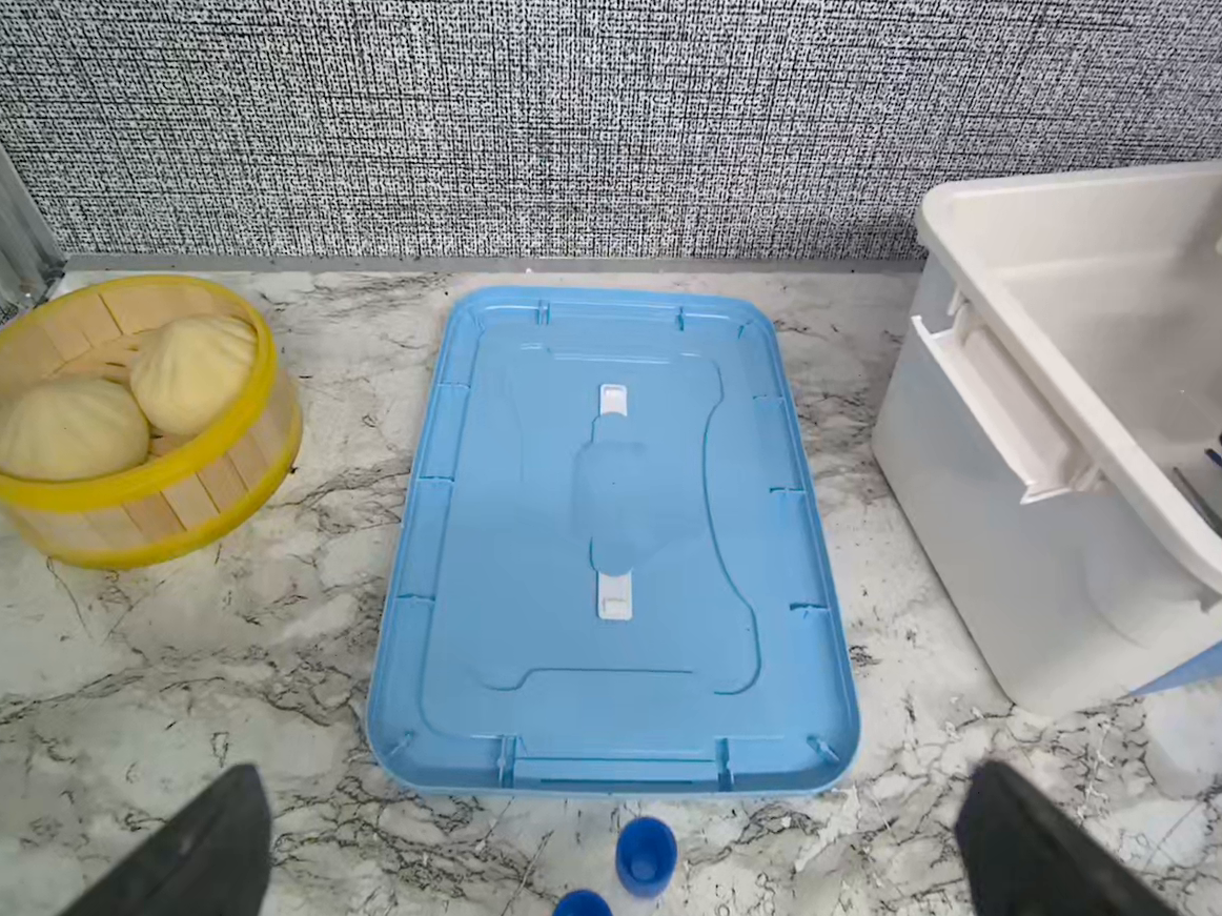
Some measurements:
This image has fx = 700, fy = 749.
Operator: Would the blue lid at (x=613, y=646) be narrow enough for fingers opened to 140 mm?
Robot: No.
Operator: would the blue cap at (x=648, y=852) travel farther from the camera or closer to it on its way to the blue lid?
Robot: Farther.
